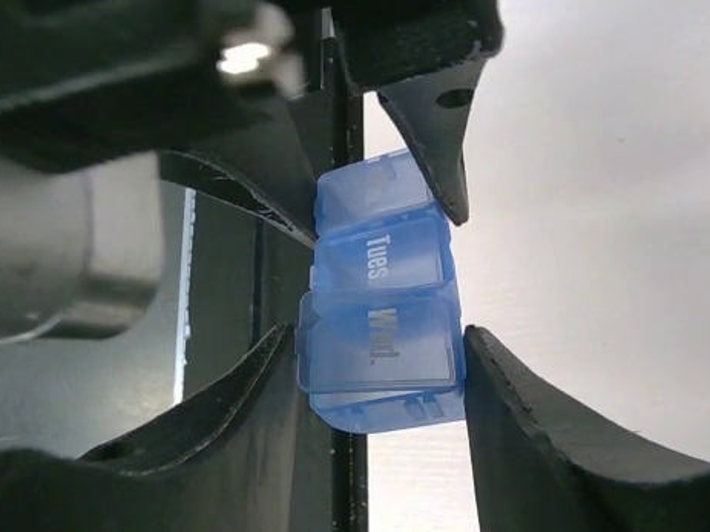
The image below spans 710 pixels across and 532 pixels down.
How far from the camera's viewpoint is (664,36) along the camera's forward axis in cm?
34.8

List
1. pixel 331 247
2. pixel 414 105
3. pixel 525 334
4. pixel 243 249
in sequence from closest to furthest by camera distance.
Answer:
pixel 414 105, pixel 331 247, pixel 525 334, pixel 243 249

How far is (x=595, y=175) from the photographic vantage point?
34.6 cm

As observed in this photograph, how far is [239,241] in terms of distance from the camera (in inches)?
17.42

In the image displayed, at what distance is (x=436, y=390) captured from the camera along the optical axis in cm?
10.0

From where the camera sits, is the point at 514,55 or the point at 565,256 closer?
the point at 565,256

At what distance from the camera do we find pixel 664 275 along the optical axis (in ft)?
1.04

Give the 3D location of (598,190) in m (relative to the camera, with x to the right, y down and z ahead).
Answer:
(0.142, -0.044, 0.343)

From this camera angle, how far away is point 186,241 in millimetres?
466

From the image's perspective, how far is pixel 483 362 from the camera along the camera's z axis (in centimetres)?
12.0

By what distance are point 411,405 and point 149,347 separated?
348 millimetres

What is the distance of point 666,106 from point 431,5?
31.5cm

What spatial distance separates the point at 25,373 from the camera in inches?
20.13

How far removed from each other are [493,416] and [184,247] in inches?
16.05

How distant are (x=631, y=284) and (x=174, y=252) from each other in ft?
1.07

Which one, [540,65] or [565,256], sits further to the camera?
[540,65]

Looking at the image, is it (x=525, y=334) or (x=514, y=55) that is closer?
(x=525, y=334)

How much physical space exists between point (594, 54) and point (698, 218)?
123 millimetres

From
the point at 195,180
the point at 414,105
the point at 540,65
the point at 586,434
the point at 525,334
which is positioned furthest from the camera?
the point at 540,65

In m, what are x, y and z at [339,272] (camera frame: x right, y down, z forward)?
(-0.004, 0.002, 0.175)

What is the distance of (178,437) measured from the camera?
0.09m

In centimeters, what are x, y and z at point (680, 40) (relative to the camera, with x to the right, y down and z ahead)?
(19.2, -13.4, 34.3)

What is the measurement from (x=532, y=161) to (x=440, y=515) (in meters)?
0.32
